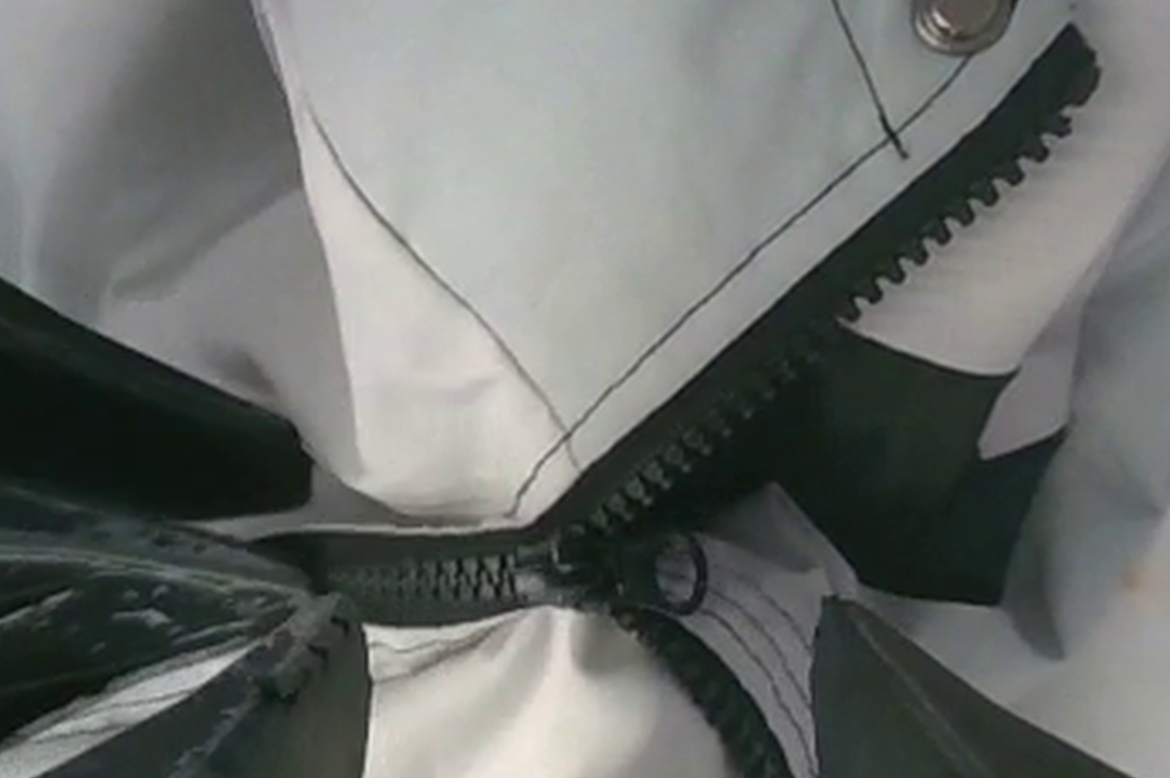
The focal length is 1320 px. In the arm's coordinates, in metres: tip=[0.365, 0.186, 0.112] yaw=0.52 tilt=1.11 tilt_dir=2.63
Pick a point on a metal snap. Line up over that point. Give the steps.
Metal snap: at (962, 1)
Going straight down, the gripper lands at: (990, 577)
Error right in the image ≈ 0.031 m (measured in the arm's xy plane; from this camera angle, the point appears left of the landing spot)
Error up in the image ≈ 0.070 m
Image right, in the arm's axes = (cos(yaw), sin(yaw)) = (cos(0.52), sin(0.52)) = (0.868, 0.497)
Image up, in the arm's axes = (-sin(yaw), cos(yaw)) = (-0.497, 0.868)
Move = error right × image right + error up × image up = 0.031 × (0.868, 0.497) + 0.070 × (-0.497, 0.868) = (-0.008, 0.076) m
Target = tip + move = (0.365, 0.186) + (-0.008, 0.076) = (0.357, 0.262) m
Distance to move = √((-0.008)² + 0.076²) = 0.076 m
Lined up to begin with (within 0.02 m)? 0.076 ≥ 0.02, so no
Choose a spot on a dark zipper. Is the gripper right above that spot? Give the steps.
Dark zipper: at (593, 559)
Going straight down, the gripper lands at: (990, 577)
Error right in the image ≈ -0.024 m
Error up in the image ≈ 0.004 m
Image right, in the arm's axes = (cos(yaw), sin(yaw)) = (cos(0.52), sin(0.52)) = (0.868, 0.497)
Image up, in the arm's axes = (-sin(yaw), cos(yaw)) = (-0.497, 0.868)
Move = error right × image right + error up × image up = -0.024 × (0.868, 0.497) + 0.004 × (-0.497, 0.868) = (-0.023, -0.008) m
Target = tip + move = (0.365, 0.186) + (-0.023, -0.008) = (0.342, 0.178) m
Distance to move = √((-0.023)² + (-0.008)²) = 0.024 m
Lined up (within 0.02 m)? 0.024 ≥ 0.02, so no
